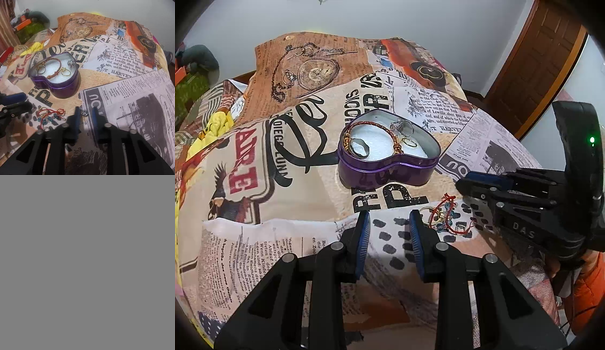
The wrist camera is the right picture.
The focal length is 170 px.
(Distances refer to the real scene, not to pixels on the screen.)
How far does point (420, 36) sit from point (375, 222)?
61.75 inches

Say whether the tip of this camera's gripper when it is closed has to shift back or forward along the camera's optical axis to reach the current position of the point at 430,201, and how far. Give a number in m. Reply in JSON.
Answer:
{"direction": "forward", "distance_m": 0.025}

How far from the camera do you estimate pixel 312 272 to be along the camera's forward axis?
0.06m

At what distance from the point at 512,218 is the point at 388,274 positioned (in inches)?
3.73

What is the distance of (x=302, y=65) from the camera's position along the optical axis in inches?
14.05

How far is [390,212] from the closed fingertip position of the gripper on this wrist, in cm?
0.7

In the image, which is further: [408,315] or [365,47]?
[365,47]

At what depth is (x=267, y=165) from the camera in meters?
0.15

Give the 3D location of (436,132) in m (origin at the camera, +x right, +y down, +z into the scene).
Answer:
(0.069, -0.059, 0.233)

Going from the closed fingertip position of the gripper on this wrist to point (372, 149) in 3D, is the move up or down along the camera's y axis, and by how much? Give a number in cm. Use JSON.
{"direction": "up", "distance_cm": 5.7}

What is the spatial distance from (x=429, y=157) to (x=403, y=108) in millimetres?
133

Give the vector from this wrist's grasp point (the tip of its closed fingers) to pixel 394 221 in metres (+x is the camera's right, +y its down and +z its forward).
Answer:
(0.004, 0.005, 0.002)

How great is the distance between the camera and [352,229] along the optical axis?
0.10 m

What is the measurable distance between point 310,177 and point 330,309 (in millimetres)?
144

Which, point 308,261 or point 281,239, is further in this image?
point 281,239

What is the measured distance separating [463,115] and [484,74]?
78.24 inches

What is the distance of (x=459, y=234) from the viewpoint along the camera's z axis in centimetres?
13.1

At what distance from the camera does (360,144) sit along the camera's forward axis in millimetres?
156

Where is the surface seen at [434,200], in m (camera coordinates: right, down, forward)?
(0.044, 0.026, 0.158)

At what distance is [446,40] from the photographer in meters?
1.11

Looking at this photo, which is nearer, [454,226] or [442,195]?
[454,226]

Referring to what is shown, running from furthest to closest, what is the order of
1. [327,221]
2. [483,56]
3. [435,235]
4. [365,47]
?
[483,56]
[365,47]
[327,221]
[435,235]

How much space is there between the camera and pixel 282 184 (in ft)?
0.51

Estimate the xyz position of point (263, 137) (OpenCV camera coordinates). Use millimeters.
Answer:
(-157, -45, 158)

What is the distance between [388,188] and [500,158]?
0.20 metres

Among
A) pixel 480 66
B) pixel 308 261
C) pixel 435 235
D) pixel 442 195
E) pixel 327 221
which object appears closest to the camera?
pixel 308 261

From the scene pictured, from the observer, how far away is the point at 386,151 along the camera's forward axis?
0.16m
